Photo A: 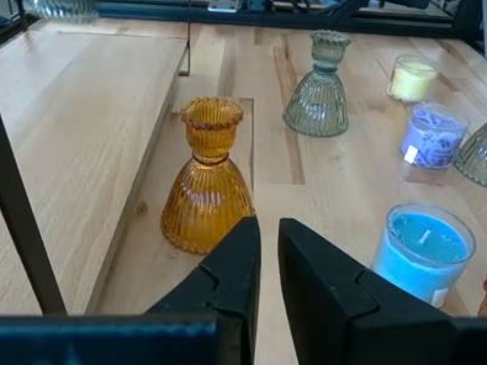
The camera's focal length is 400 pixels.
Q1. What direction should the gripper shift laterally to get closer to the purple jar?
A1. Right

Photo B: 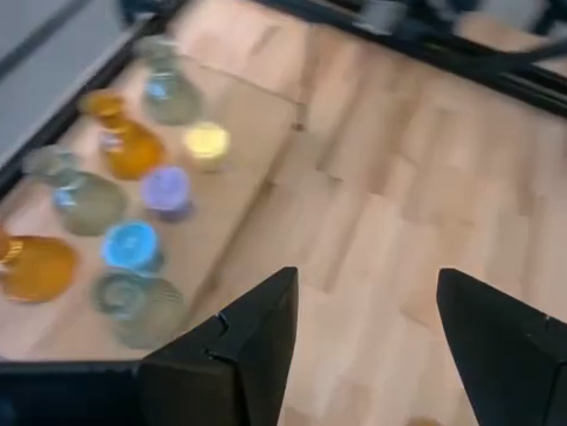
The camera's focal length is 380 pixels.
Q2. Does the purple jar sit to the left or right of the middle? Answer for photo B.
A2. Left

